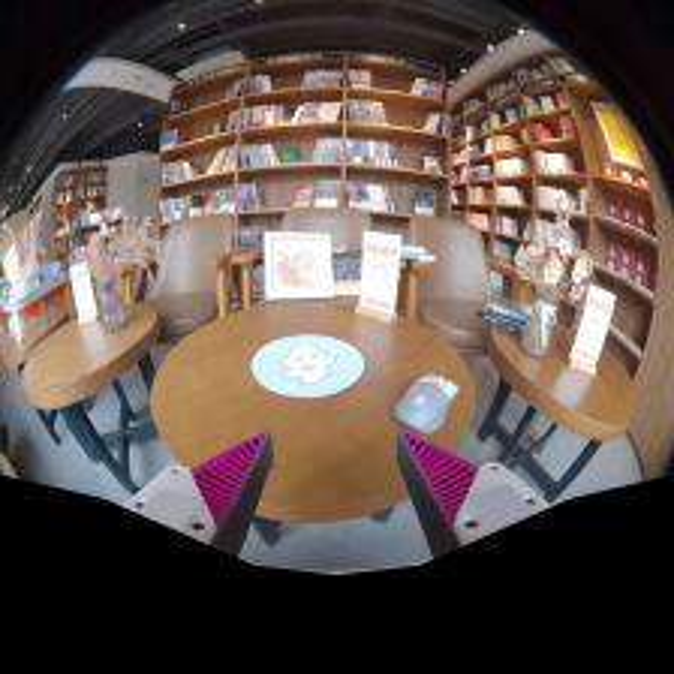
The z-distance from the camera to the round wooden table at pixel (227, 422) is thirty-two centimetres.
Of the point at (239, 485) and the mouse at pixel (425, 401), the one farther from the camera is the mouse at pixel (425, 401).
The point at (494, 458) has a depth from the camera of eighty-two centimetres.
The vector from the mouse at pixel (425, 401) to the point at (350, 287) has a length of eighty-six centimetres.
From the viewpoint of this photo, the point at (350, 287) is one hundred fourteen centimetres away.
